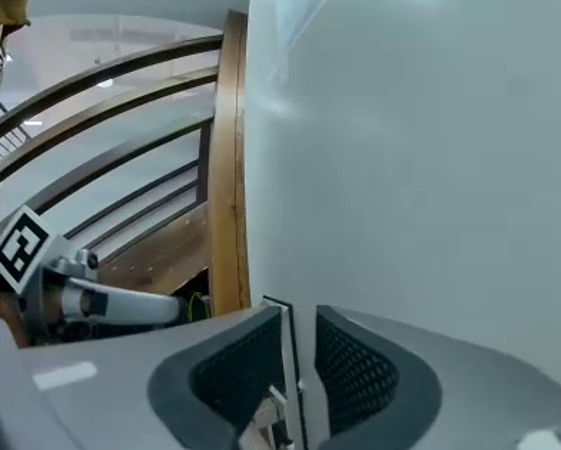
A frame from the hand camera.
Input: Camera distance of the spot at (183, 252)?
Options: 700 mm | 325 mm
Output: 700 mm
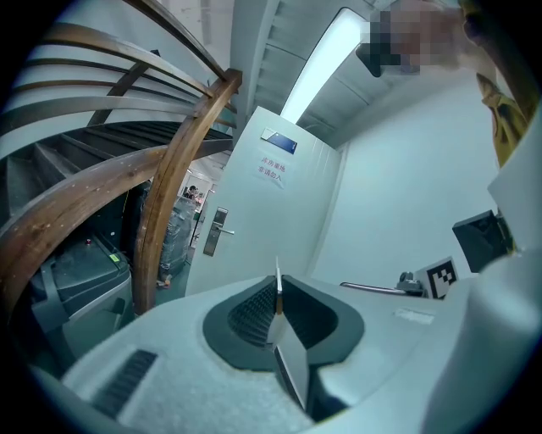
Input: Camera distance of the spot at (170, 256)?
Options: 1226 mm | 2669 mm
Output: 1226 mm
